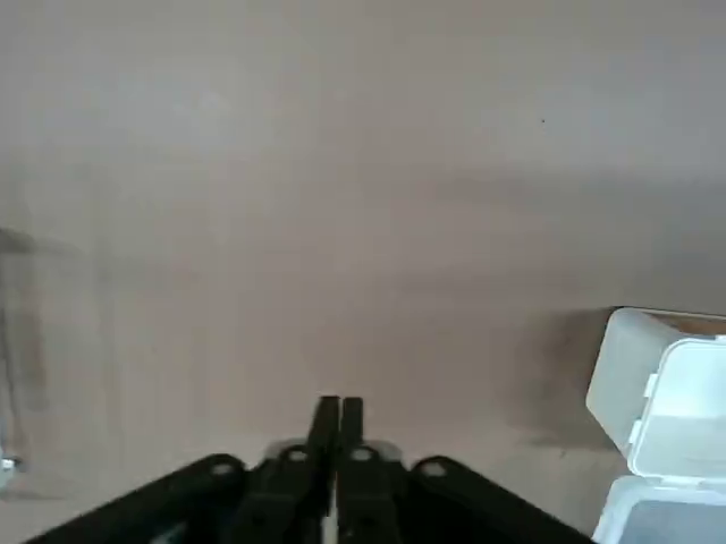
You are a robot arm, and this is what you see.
The range offset of pixel (504, 457) beyond pixel (678, 209) is 87 millimetres.
The range offset of pixel (390, 422) beyond pixel (641, 107) is 100 millimetres.
The range offset of pixel (494, 124) beyond pixel (286, 492) is 340 millimetres.
Pixel (214, 210) lies at roughly 452 millimetres from the camera.
